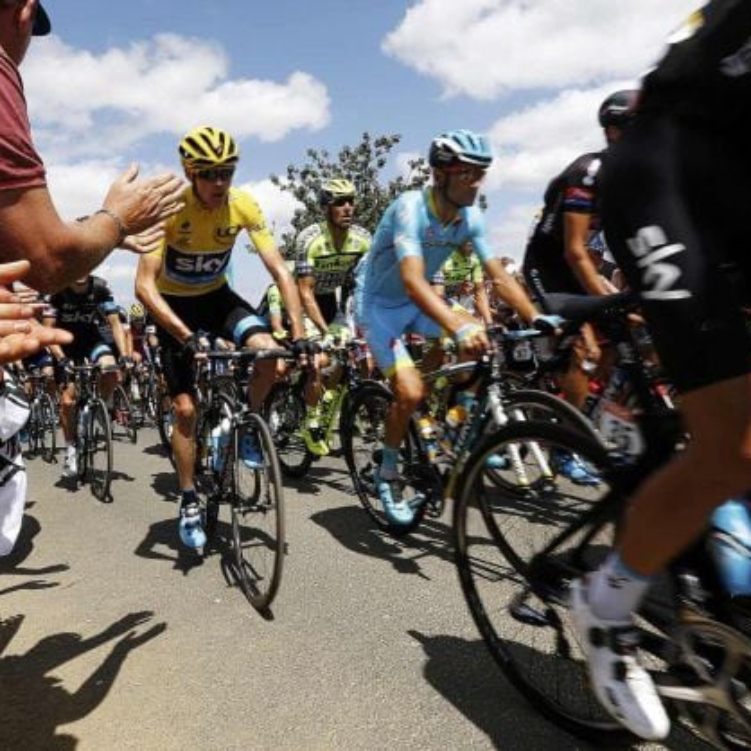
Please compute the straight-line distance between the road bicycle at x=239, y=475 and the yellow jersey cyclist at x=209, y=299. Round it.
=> 1.1 metres.
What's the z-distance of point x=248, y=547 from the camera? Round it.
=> 2.6 metres.
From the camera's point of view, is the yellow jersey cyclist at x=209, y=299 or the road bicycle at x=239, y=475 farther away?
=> The yellow jersey cyclist.
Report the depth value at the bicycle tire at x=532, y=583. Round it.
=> 1.8 metres.
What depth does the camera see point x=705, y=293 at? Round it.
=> 1.3 metres.
